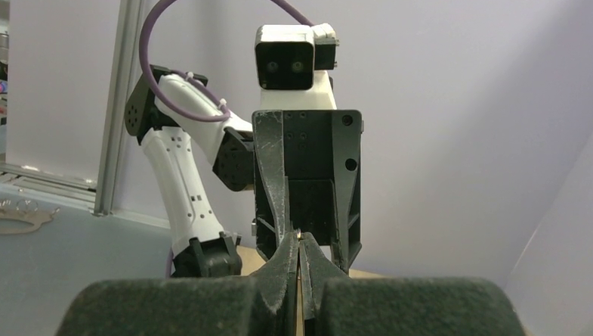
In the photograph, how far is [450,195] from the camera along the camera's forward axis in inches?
31.47

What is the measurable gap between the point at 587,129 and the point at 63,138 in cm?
126.3

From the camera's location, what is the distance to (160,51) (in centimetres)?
66.7

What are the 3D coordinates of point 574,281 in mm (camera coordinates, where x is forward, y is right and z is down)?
(710, 623, 255)

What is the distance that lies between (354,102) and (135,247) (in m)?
0.54

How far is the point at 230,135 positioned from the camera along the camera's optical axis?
1.247 feet

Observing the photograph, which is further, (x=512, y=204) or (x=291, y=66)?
(x=512, y=204)

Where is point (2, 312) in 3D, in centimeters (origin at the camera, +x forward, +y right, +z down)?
(44.1, -39.2, 19.2)

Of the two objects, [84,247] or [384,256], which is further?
[384,256]

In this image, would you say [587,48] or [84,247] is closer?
[84,247]

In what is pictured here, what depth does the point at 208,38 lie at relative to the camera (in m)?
0.67

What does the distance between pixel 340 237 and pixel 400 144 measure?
61.8 cm

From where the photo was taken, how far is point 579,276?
703mm

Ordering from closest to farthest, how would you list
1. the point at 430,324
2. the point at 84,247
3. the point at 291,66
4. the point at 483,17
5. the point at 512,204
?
1. the point at 430,324
2. the point at 291,66
3. the point at 84,247
4. the point at 483,17
5. the point at 512,204

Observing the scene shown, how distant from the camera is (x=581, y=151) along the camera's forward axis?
77.3cm

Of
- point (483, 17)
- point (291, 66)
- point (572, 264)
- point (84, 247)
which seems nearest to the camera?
point (291, 66)

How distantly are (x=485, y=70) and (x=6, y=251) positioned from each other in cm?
97.9

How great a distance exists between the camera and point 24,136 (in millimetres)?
810

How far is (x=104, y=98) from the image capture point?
75.7 centimetres

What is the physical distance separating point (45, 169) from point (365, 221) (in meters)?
0.81

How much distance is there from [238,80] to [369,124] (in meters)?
0.30

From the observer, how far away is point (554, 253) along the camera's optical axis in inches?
30.34

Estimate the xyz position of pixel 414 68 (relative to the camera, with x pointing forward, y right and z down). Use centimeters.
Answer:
(70.6, 25.6, -21.6)
